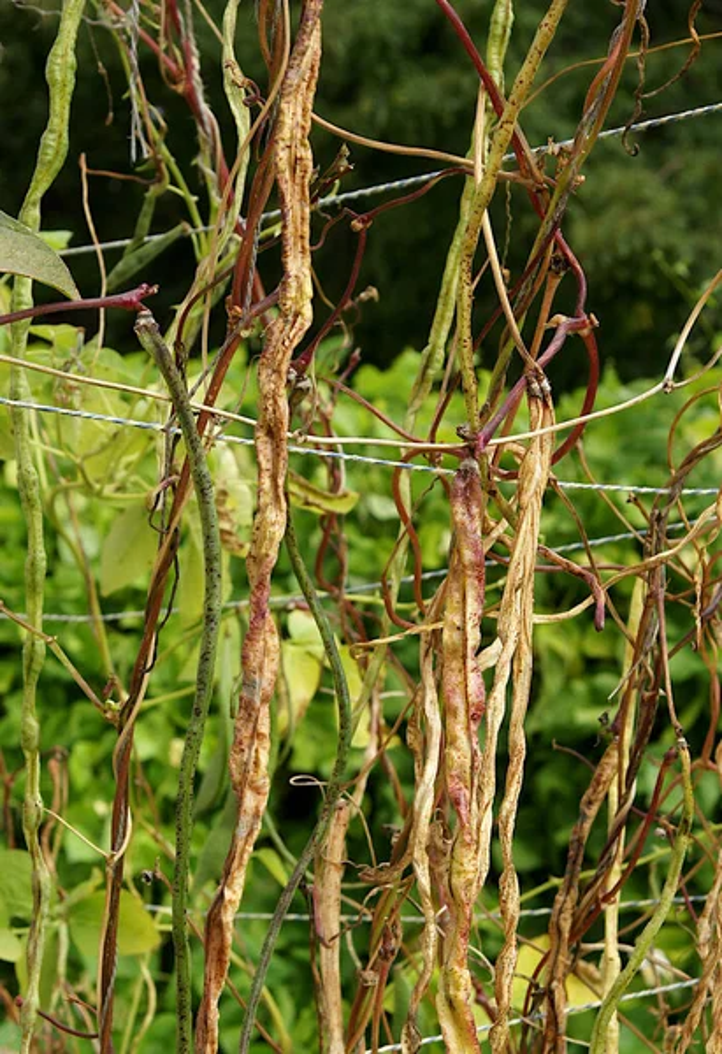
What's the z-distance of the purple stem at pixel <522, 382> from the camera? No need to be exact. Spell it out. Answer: Sixty-seven centimetres.
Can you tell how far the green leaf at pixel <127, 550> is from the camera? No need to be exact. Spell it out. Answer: Ninety-six centimetres.
